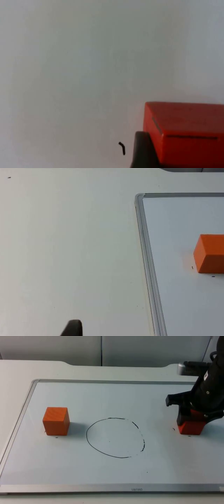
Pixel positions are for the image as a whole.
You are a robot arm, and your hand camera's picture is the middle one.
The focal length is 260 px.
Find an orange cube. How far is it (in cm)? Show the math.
Pixel: (212, 253)
Opposite edges: (211, 234), (211, 273)
Size in the image = 273 − 234 = 39 px
Physical size ≈ 7.0 cm
Distance = focal length × physical size / size in the image = 260 × 7.0 / 39 = 46.7 cm
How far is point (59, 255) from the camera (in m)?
0.52
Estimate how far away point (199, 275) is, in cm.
47.7
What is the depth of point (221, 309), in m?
0.43
